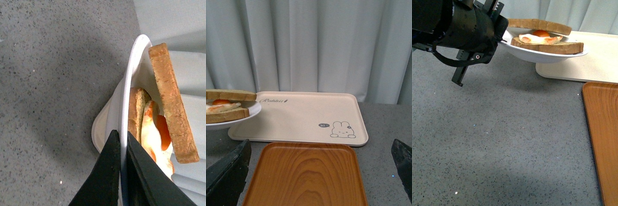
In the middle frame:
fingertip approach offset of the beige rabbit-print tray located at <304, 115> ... 38.1 centimetres
